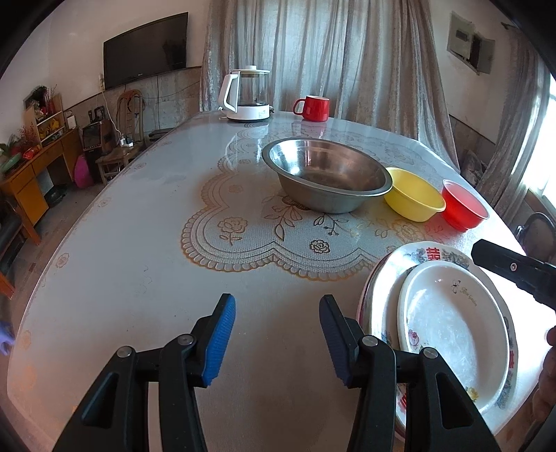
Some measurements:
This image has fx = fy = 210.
Query: Give the depth of the spot at [192, 272] relative to the camera. Give it in centimetres.
Result: Maybe 18.3 cm.
Query: depth from camera for the spot at [332, 95]
Give it in centimetres.
Result: About 145.7 cm from the camera.
Query: distance from camera to the spot at [403, 168]? Give it in centimetres.
Result: Looks like 42.8 cm.
Query: distance from camera to the spot at [305, 304]? Give it in centimetres.
Result: Its depth is about 17.2 cm.
Query: i need the depth for the spot at [146, 196]
Give it in centimetres.
Result: That's 26.5 cm.
Query: What's the camera depth reading for the spot at [177, 73]? Give it in centimetres.
Result: Roughly 131.7 cm.
Query: Depth of the spot at [180, 116] from the viewer? Give it in centimetres.
Result: Maybe 163.3 cm.
